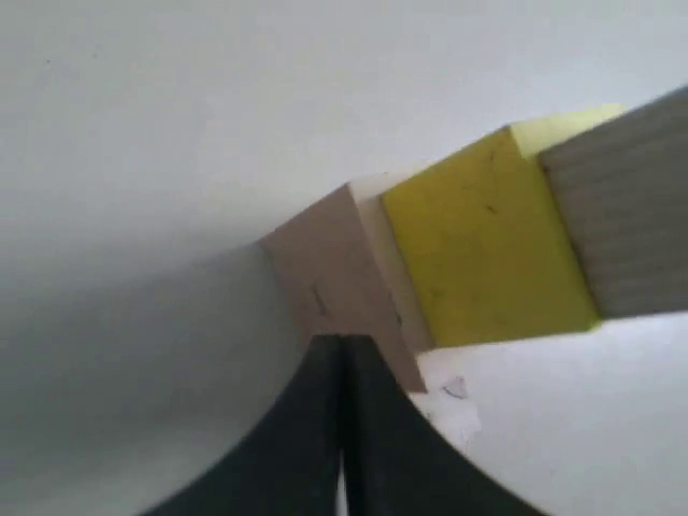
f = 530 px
Q1. Answer this for the image: the surface at x=505, y=444 closer to the camera than the surface at x=656, y=398? Format: JSON
A1. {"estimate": true}

Q2. Estimate how far the surface at x=656, y=398 lies from the surface at x=272, y=97 in the physical scene. Give it in inches. Format: JSON
A2. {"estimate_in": 13.0}

Q3. Identify the one closer to the camera: the surface at x=154, y=157 or the surface at x=317, y=185. Format: JSON
A3. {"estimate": "surface at x=154, y=157"}

